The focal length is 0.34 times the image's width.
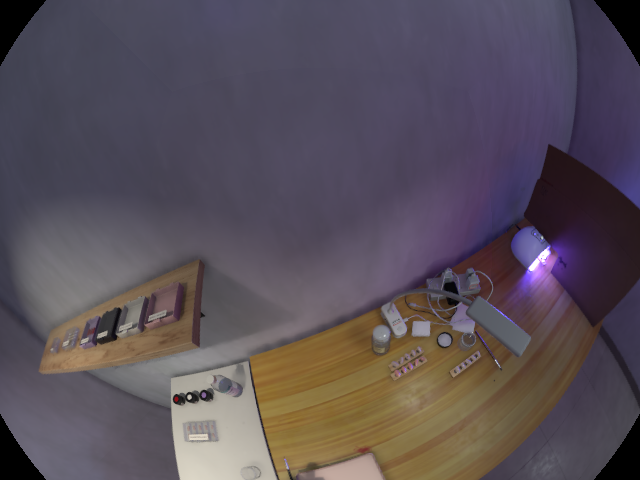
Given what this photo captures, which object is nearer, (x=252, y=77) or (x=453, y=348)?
(x=252, y=77)

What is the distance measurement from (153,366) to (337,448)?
769mm

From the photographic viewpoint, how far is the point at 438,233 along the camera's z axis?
633 mm

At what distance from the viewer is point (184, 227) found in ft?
1.209

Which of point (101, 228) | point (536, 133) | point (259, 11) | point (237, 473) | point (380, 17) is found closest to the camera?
point (259, 11)

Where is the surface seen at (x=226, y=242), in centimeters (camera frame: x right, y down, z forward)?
(-19.1, 0.5, 42.0)

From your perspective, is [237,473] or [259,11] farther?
[237,473]

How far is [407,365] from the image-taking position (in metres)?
0.547

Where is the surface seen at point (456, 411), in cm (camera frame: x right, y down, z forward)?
(38.5, 48.4, 39.8)

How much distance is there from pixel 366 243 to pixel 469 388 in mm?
547

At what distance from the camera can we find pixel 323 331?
712mm

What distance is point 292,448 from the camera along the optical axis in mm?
424

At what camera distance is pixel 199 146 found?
297 mm

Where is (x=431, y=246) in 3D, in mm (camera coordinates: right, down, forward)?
(368, 21, 661)

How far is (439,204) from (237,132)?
1.767 ft

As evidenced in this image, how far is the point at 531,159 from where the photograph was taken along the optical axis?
603 mm

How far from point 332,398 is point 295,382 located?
0.426ft

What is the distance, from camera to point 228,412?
22.20 inches

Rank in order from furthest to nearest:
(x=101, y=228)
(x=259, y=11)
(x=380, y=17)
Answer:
(x=101, y=228) > (x=380, y=17) > (x=259, y=11)

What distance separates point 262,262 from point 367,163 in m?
0.310

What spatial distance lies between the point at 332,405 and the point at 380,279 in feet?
1.378

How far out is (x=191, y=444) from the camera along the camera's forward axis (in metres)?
0.454

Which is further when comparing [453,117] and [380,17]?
[453,117]
